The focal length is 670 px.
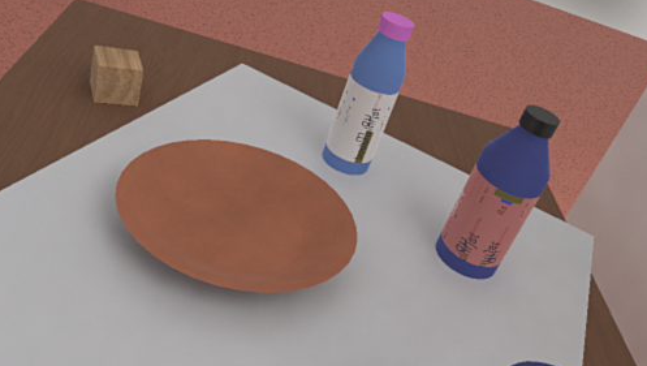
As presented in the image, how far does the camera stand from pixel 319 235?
54.7cm

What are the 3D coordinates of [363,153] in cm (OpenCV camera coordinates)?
(4.0, -2.9, 64.5)

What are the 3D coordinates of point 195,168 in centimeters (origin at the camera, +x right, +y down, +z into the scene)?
(-10.6, -1.2, 56.9)

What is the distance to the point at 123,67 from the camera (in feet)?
2.035

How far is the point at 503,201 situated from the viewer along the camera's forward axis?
0.531 meters

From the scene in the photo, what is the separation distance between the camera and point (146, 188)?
1.718 feet

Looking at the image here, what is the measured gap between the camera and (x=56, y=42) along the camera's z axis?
701mm

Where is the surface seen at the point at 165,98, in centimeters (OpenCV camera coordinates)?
(-15.3, -8.3, 67.5)

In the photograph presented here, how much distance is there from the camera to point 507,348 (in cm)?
51.3

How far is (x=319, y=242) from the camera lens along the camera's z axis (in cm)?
53.8

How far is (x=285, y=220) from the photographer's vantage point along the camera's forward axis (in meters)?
0.559

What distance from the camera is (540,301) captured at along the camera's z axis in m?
0.578
